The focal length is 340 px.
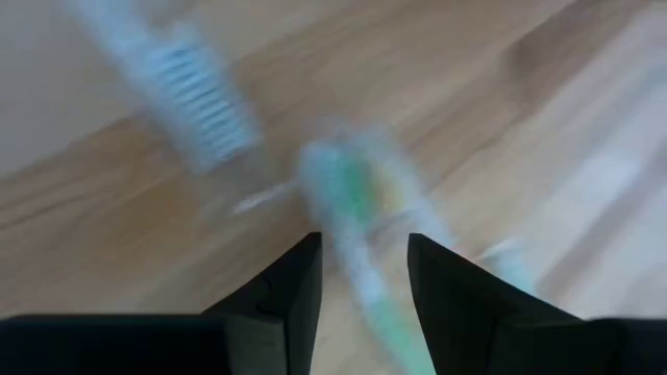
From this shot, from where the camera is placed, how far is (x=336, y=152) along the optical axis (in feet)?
0.38

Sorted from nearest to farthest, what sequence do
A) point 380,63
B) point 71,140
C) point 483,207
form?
point 71,140 < point 380,63 < point 483,207

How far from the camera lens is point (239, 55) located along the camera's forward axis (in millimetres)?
95

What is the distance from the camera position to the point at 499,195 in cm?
16.1

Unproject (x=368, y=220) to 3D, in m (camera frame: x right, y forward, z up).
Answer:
(0.013, 0.126, -0.012)

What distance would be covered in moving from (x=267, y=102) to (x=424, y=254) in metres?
0.06

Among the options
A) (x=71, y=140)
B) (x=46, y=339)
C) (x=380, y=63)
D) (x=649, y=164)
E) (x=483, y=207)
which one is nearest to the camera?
(x=46, y=339)

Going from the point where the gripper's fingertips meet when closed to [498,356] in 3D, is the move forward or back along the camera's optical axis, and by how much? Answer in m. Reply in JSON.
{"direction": "back", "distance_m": 0.052}

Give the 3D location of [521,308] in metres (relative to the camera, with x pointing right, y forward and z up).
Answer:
(0.034, 0.060, -0.021)

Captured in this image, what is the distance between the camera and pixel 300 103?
0.348ft

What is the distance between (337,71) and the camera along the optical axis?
11.0 centimetres

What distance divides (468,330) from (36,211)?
100 mm

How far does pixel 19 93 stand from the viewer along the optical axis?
75 millimetres

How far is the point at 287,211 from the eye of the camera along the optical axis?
4.33 inches

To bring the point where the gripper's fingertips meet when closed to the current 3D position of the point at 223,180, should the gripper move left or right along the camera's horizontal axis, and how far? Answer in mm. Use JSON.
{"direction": "left", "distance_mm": 42}

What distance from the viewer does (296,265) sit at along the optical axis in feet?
0.26

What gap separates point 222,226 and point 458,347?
0.07 m

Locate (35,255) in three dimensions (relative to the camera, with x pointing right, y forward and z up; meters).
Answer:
(-0.071, 0.081, -0.016)

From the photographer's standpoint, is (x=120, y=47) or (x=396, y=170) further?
(x=396, y=170)

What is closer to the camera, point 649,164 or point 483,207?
point 483,207

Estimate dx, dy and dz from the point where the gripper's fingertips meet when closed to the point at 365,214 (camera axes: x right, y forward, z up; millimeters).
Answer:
(1, 15, 9)

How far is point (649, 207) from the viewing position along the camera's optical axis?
24.6 centimetres

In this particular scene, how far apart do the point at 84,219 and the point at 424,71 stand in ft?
0.39

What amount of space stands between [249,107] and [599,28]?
0.634 feet

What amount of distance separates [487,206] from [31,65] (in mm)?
166

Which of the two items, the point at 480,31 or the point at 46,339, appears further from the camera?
the point at 480,31

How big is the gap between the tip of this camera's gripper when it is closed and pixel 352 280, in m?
0.02
